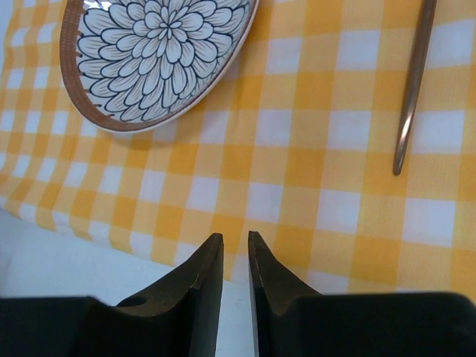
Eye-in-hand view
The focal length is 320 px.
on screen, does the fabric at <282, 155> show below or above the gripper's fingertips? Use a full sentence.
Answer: In the frame, the fabric at <282, 155> is above the gripper's fingertips.
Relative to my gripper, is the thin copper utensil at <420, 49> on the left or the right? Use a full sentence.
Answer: For alignment with the thin copper utensil at <420, 49>, the direction of travel is right.
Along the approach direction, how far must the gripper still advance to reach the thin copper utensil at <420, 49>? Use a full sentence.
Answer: The approach depth from the fingertips to the thin copper utensil at <420, 49> is about 10.9 cm.
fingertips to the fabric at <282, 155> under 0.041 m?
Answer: no
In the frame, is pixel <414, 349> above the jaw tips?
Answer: No.
